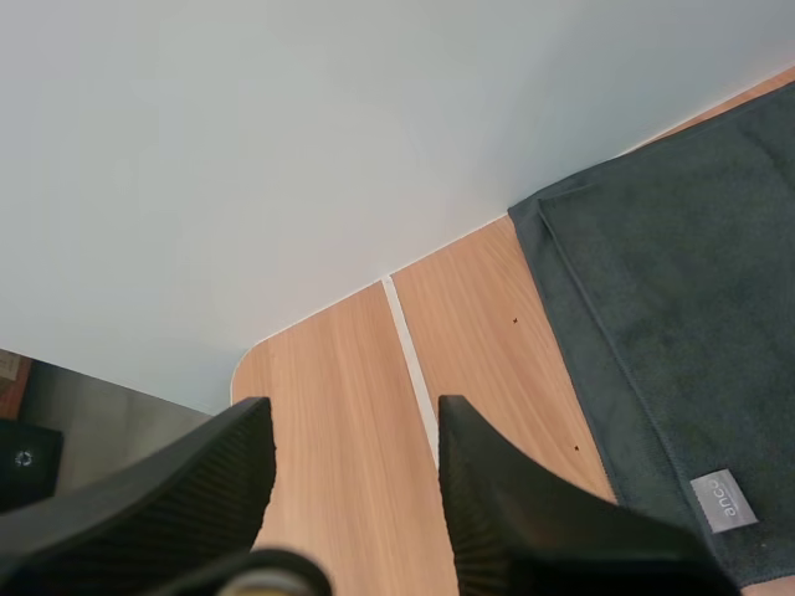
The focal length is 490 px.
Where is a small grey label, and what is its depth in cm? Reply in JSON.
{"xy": [727, 509], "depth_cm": 30.5}
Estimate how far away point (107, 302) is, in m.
0.456
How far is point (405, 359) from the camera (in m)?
0.461
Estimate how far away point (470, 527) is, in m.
0.080
